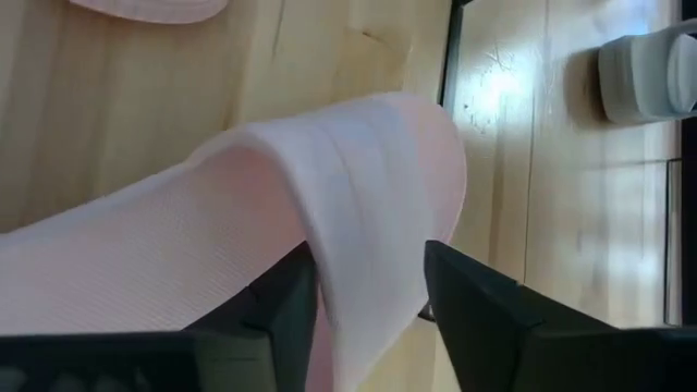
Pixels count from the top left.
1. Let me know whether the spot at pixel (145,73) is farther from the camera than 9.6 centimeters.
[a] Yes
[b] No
[a]
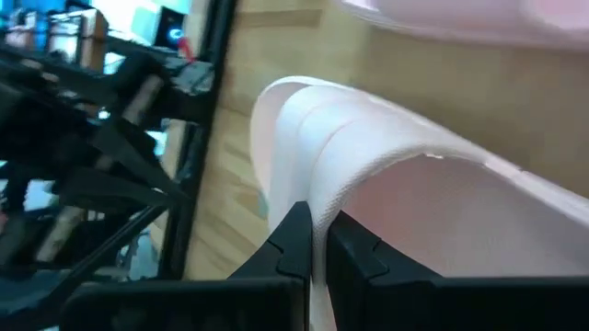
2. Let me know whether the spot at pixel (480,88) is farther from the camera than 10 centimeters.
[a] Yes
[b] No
[a]
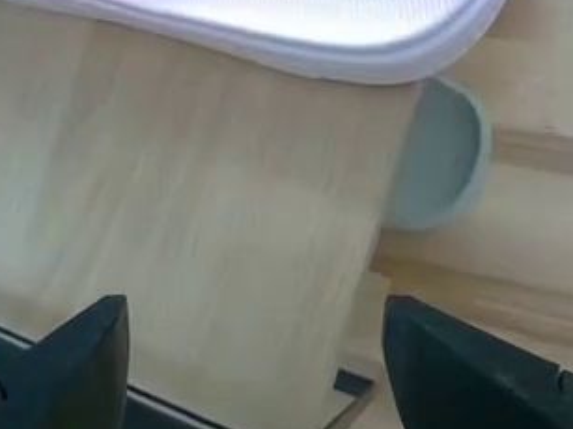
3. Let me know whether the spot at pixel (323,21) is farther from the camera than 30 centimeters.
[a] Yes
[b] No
[b]
